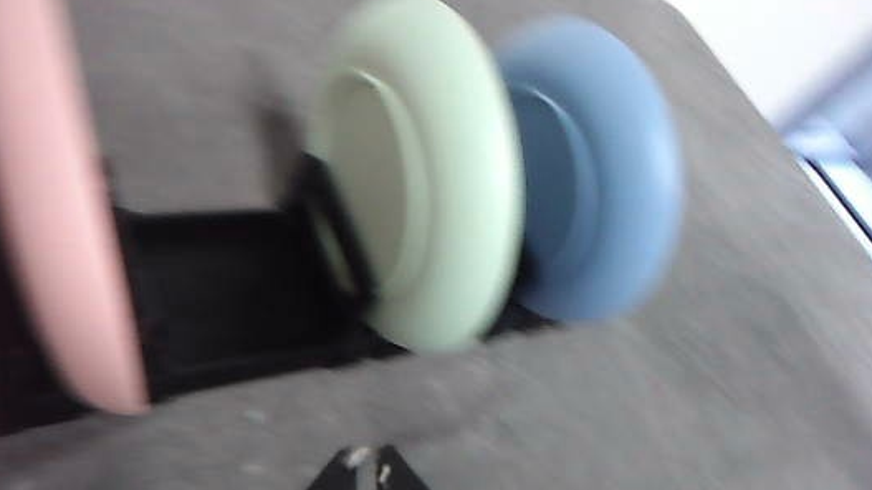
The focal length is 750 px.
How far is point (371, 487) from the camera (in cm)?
43.1
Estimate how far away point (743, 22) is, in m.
1.211
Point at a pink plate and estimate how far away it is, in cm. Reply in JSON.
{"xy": [47, 184], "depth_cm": 23.9}
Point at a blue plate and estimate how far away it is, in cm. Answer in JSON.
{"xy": [603, 154], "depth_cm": 40.2}
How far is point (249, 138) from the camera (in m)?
0.551
